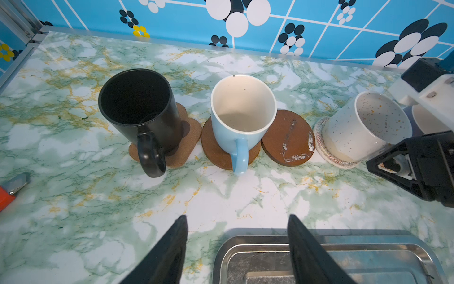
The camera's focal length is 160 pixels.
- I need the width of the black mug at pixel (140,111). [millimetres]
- ~73 millimetres
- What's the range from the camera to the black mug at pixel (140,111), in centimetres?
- ~25.0 centimetres
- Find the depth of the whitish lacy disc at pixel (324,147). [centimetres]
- ~31.1 centimetres
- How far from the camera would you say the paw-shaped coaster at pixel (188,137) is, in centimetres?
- ~28.3 centimetres
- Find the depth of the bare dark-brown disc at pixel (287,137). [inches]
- ~12.0 inches
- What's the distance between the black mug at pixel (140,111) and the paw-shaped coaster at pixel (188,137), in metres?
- ~0.085 metres
